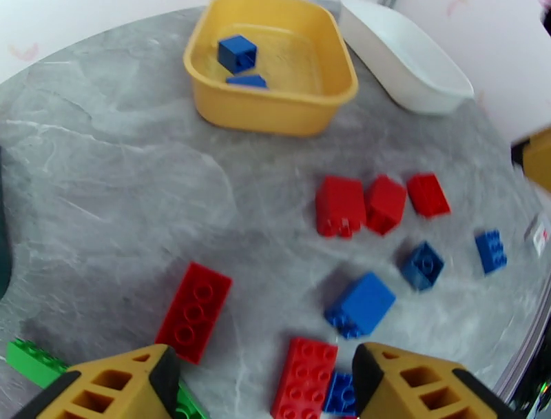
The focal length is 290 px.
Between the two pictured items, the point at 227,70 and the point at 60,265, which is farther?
the point at 227,70

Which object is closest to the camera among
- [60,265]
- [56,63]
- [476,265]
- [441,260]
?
[60,265]

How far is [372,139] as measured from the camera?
0.304m

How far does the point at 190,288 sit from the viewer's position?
0.615 feet

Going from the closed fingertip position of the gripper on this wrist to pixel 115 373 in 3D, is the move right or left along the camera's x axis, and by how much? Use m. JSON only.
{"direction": "left", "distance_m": 0.048}

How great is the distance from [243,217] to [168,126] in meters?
0.122

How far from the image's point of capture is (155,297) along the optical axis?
0.650 ft

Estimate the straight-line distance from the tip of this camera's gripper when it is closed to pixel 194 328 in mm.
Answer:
103

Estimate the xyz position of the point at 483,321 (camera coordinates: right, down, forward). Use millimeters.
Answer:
(240, 116, 231)

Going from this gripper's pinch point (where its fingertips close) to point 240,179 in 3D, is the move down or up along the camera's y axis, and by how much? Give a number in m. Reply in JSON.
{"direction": "up", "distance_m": 0.080}

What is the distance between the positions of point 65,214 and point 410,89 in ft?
1.334

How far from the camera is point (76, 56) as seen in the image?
300mm

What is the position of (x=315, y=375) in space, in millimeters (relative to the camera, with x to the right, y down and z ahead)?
(33, 108, 174)

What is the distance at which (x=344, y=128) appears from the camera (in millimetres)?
302

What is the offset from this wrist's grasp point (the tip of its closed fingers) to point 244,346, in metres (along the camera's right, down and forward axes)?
(-0.019, 0.046, 0.104)

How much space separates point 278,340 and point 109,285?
136 millimetres

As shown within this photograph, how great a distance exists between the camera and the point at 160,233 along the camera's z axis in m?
0.220

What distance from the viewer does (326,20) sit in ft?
1.034

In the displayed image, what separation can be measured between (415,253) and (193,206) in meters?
0.194

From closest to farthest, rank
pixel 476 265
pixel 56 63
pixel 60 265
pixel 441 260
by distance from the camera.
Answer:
pixel 60 265, pixel 441 260, pixel 476 265, pixel 56 63

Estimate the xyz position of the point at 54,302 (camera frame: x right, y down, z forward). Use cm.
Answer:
(-17.3, 7.0, 17.7)

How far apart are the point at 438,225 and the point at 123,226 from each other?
306 mm

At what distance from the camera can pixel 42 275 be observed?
183 millimetres

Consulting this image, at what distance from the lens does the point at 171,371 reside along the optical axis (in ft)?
0.275

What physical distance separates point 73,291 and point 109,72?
26.9 centimetres

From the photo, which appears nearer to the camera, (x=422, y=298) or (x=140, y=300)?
(x=140, y=300)

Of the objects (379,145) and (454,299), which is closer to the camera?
(454,299)
